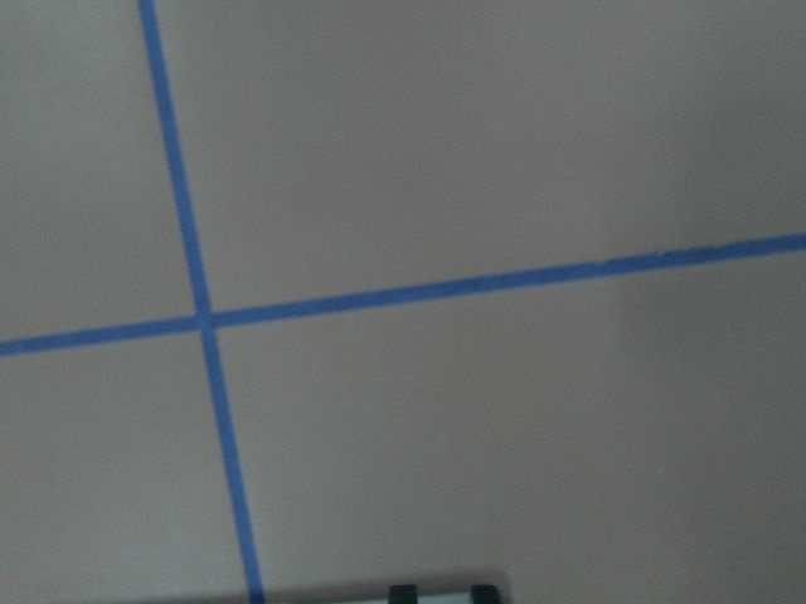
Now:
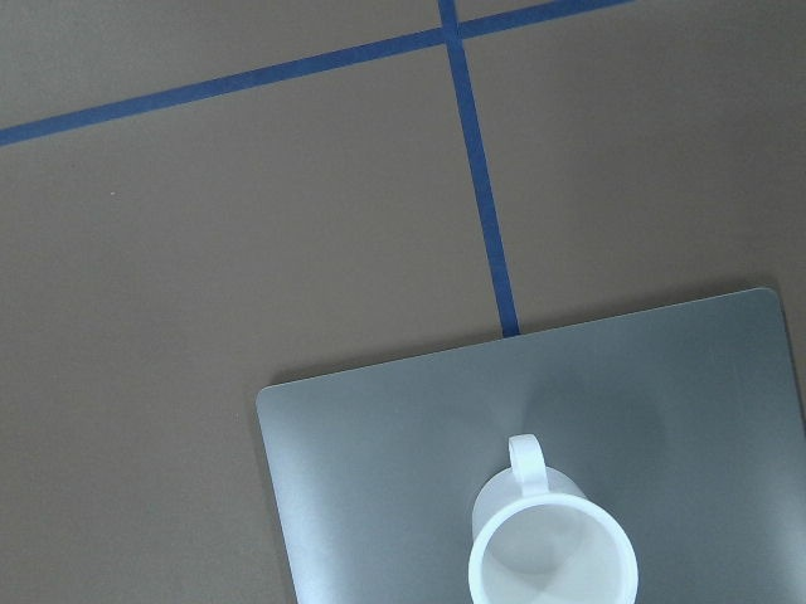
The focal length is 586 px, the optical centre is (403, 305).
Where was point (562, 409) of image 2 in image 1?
out of view
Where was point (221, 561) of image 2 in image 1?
out of view
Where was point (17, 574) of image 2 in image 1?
out of view
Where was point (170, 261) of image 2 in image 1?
out of view
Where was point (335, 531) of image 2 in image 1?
out of view
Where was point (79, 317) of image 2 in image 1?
out of view
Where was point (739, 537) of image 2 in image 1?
out of view
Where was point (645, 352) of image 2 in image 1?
out of view
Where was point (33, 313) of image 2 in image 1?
out of view
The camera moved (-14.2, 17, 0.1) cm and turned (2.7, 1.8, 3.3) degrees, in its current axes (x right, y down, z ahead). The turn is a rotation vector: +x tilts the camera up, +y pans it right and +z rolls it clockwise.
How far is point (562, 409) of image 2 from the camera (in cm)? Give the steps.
Match in image 1: out of view, so can't triangulate
Depth ≈ 33.5 cm
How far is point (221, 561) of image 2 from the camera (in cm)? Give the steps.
Match in image 1: out of view, so can't triangulate
Depth ≈ 35.6 cm
